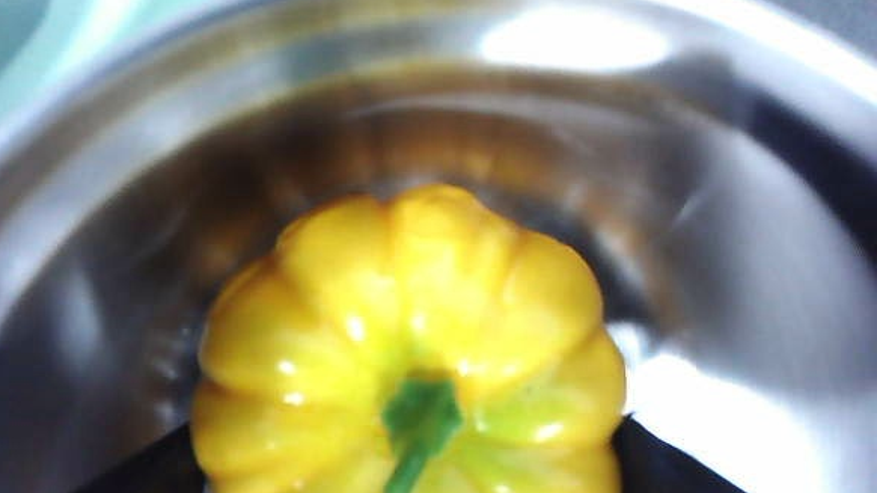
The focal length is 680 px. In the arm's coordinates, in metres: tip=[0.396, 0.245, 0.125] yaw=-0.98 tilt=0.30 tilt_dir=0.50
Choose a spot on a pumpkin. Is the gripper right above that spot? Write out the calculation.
Pumpkin: pixel (410, 409)
Going straight down, the gripper lands at: (412, 441)
Error right in the picture ≈ -0.001 m
Error up in the picture ≈ 0.011 m
Picture right, in the arm's axes = (cos(yaw), sin(yaw)) = (cos(-0.98), sin(-0.98)) = (0.557, -0.830)
Picture up, in the arm's axes = (-sin(yaw), cos(yaw)) = (0.830, 0.557)
Move = error right × picture right + error up × picture up = -0.001 × (0.557, -0.830) + 0.011 × (0.830, 0.557) = (0.009, 0.007) m
Goal = tip + move = (0.396, 0.245) + (0.009, 0.007) = (0.405, 0.252) m
Length of the move = √(0.009² + 0.007²) = 0.011 m
Lined up (within 0.02 m)? 0.011 < 0.02, so yes
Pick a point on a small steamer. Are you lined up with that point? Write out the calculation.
Small steamer: pixel (698, 116)
Going straight down, the gripper lands at: (412, 441)
Error right in the picture ≈ 0.050 m
Error up in the picture ≈ 0.058 m
Picture right, in the arm's axes = (cos(yaw), sin(yaw)) = (cos(-0.98), sin(-0.98)) = (0.557, -0.830)
Picture up, in the arm's axes = (-sin(yaw), cos(yaw)) = (0.830, 0.557)
Move = error right × picture right + error up × picture up = 0.050 × (0.557, -0.830) + 0.058 × (0.830, 0.557) = (0.076, -0.009) m
Goal = tip + move = (0.396, 0.245) + (0.076, -0.009) = (0.472, 0.236) m
Length of the move = √(0.076² + (-0.009)²) = 0.077 m
Lined up (within 0.02 m)? 0.077 ≥ 0.02, so no
